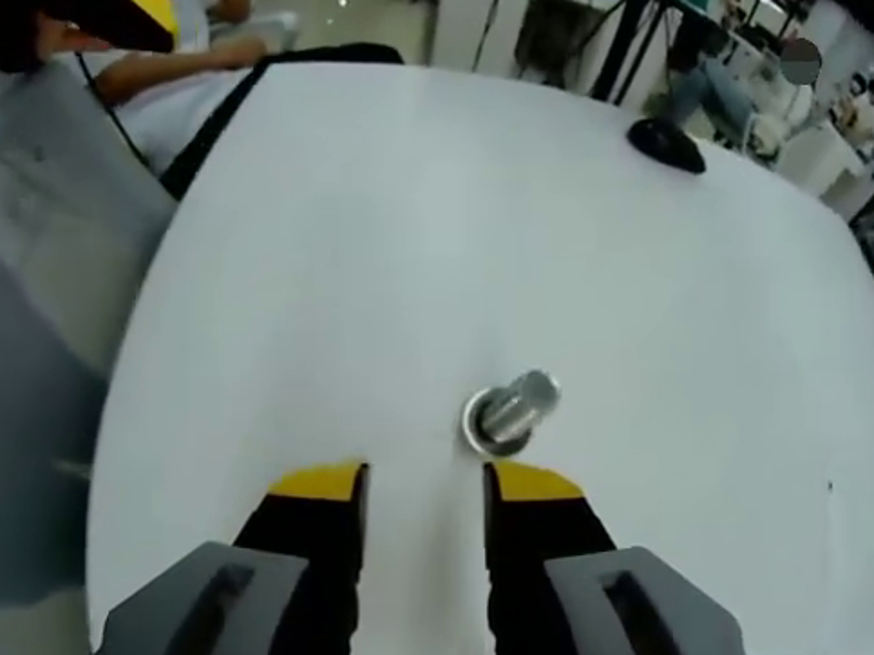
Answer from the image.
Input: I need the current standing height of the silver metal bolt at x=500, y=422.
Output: 2.6 inches.
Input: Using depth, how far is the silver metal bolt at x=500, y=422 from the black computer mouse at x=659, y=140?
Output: 14.6 inches.
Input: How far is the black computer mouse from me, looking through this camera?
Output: 13.1 inches.
